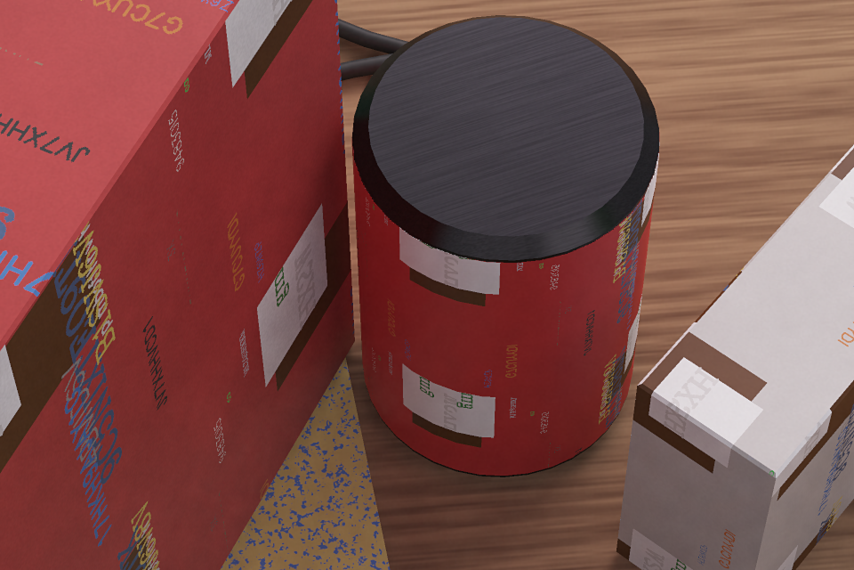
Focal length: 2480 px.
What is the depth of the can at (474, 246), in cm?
61.6
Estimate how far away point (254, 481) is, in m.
0.649
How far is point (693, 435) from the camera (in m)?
0.582
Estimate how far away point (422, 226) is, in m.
0.580
